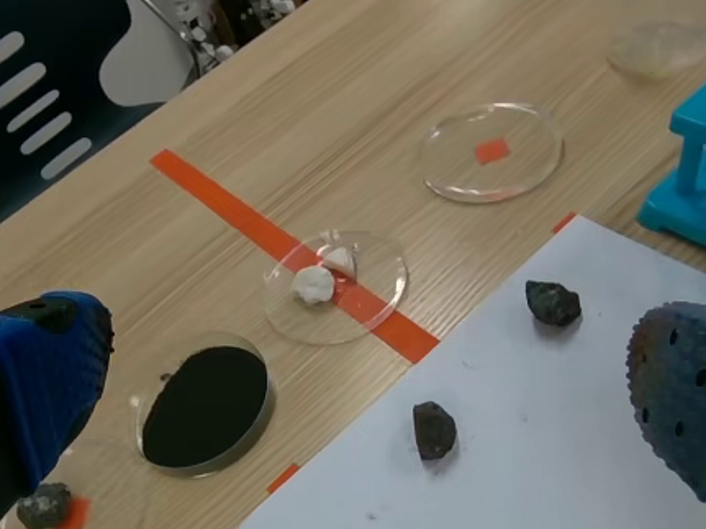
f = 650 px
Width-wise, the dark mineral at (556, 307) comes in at 26 mm.
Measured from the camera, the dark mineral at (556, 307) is 321 mm away.
